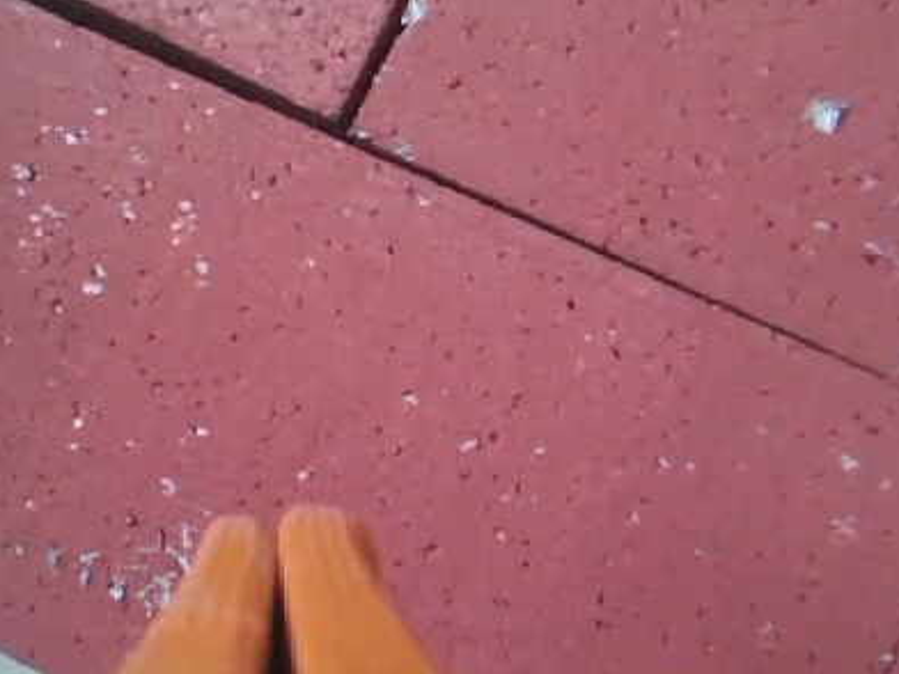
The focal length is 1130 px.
If we only count the gripper's forward direction, how far is the brick at 49,306 from the fingertips, in centimeters? Return JSON.
Answer:
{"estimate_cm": 11.2}
Should you shift left or right to be lined up with the brick at 49,306? Return JSON.
Answer:
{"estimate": "left"}
